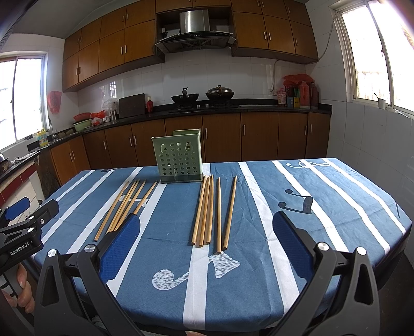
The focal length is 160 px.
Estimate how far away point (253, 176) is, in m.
0.48
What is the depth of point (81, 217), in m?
0.31
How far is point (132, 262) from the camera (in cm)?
21.5
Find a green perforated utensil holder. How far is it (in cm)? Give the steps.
Location: (178, 157)
Edge pixels: (155, 157), (201, 154)
Size in the image = √((201 − 155)² + (157 − 154)²) = 46 px
Real size ≈ 13.1 cm
Depth = focal length × real size / size in the image = 160 × 13.1 / 46 = 45.6 cm
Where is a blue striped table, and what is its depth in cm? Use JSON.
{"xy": [310, 196], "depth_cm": 34.7}
